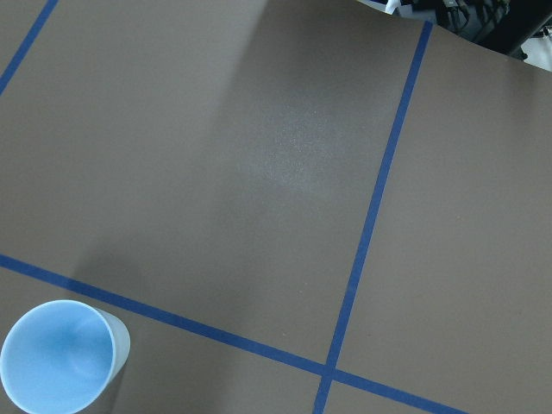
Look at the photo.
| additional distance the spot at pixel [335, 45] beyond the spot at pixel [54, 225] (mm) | 76 |
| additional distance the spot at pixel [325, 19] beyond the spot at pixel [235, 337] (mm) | 91 |
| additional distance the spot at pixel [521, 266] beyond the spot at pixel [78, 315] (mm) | 64 |
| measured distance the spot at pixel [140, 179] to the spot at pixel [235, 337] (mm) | 177 |
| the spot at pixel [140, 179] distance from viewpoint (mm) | 392 |
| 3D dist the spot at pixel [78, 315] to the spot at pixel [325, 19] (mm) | 401 |
